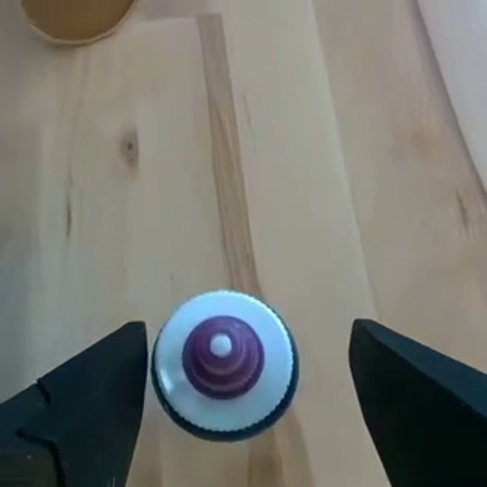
Q1. Sideways, where's the small purple-tipped bottle compared to the fingertips? I need it in millimetres. No need to be exact. Use a full sentence.
A1. Seen from the wrist camera, the small purple-tipped bottle is offset from the fingertips by 9 millimetres left.

Q2. In this picture, how far from the camera is the small purple-tipped bottle? I need it in millimetres. No need to be exact. Use a full sentence.
A2. The small purple-tipped bottle is at a depth of 91 millimetres.

